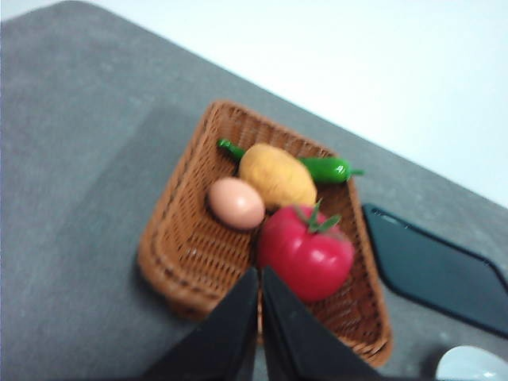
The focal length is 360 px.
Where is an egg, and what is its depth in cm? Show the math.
Location: (235, 202)
Opposite edges: (215, 182), (257, 225)
Size in pixels = sqrt((257 - 215)^2 + (225 - 182)^2) = 60 px
Actual size ≈ 5.8 cm
Depth = focal length * actual size / size in pixels = 360 * 5.8 / 60 = 34.8 cm
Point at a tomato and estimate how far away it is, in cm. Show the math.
Location: (302, 245)
Opposite edges: (270, 219), (345, 280)
Size in pixels = sqrt((345 - 270)^2 + (280 - 219)^2) = 97 px
Actual size ≈ 7.9 cm
Depth = focal length * actual size / size in pixels = 360 * 7.9 / 97 = 29.3 cm
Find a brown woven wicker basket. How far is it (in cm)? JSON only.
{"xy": [193, 258], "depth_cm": 30.7}
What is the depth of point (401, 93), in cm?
72.5
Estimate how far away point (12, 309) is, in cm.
22.3
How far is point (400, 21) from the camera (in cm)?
64.9
